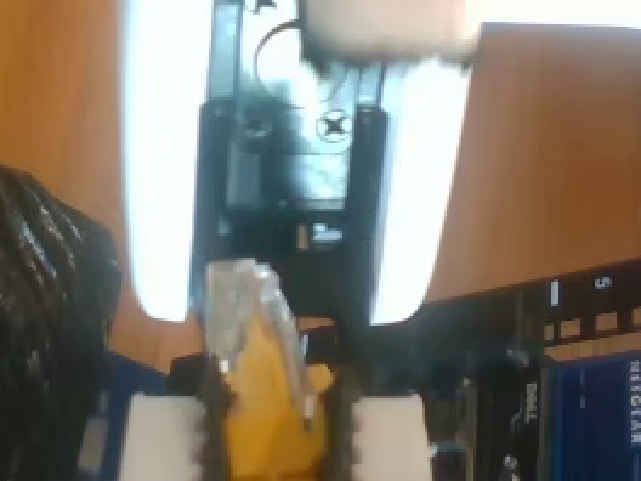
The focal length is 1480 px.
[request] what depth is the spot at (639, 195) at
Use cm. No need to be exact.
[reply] about 277 cm
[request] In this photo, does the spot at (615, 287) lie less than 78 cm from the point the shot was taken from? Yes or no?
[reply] yes
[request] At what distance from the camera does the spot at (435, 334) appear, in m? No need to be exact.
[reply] about 0.61 m
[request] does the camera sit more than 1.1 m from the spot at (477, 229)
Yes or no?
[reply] yes
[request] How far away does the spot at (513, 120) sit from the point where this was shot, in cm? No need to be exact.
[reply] about 247 cm
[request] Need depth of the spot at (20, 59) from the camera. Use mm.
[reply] about 1795 mm
